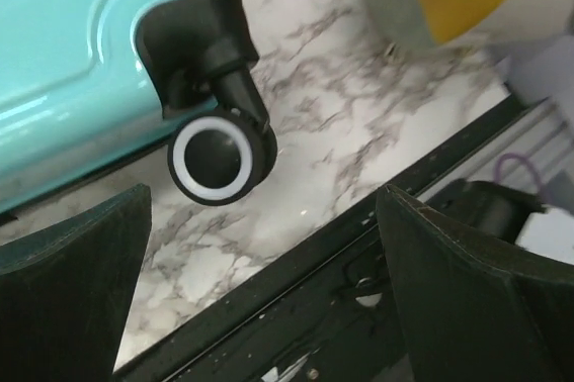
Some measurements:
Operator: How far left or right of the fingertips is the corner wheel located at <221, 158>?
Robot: 2.7 centimeters to the left
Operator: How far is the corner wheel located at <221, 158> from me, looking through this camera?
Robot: 21.9 centimeters
